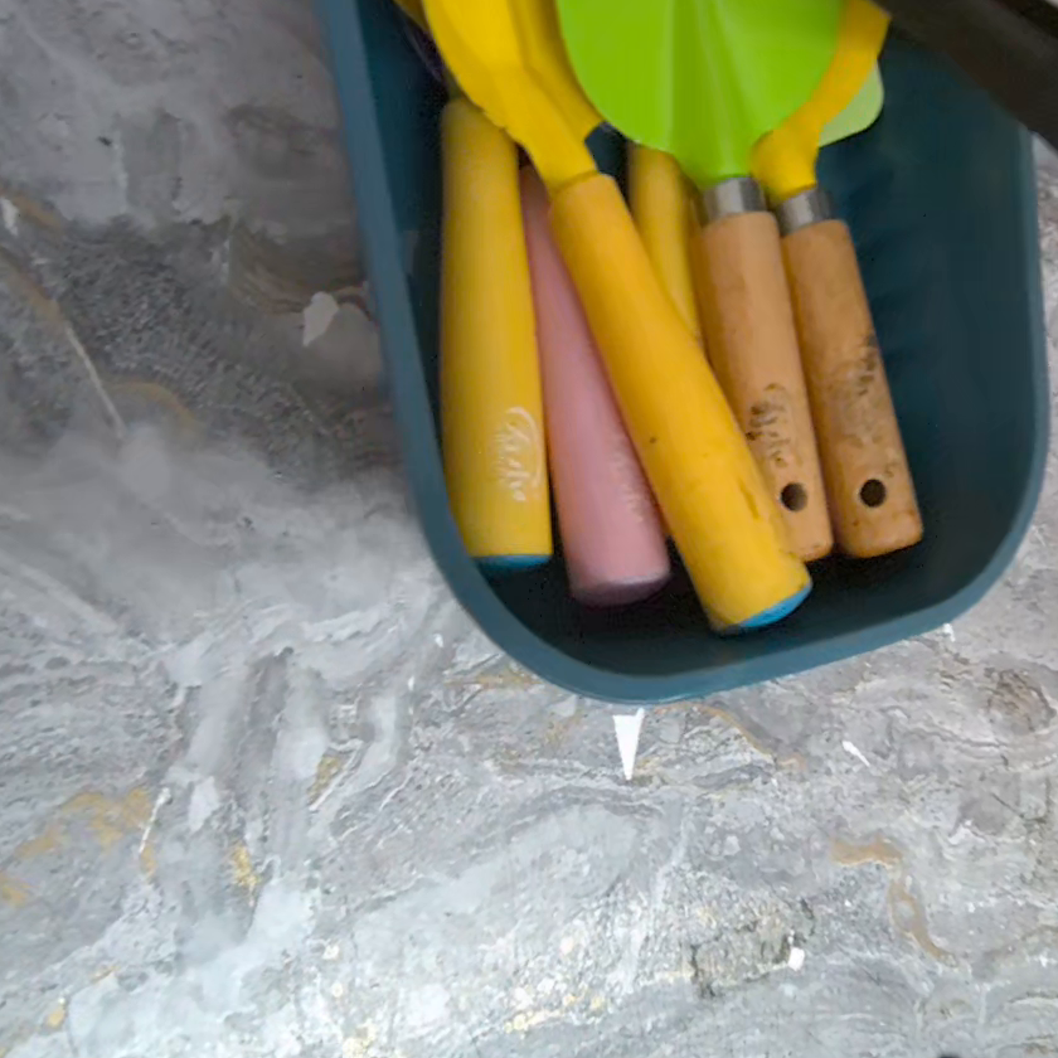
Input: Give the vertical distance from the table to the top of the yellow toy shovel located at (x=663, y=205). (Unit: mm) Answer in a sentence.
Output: Its top is 37 mm up.
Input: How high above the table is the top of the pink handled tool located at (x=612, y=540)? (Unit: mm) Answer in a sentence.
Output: It reaches 40 mm.
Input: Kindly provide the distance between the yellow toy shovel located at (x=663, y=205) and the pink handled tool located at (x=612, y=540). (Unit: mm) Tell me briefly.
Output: Best guess: 77 mm.
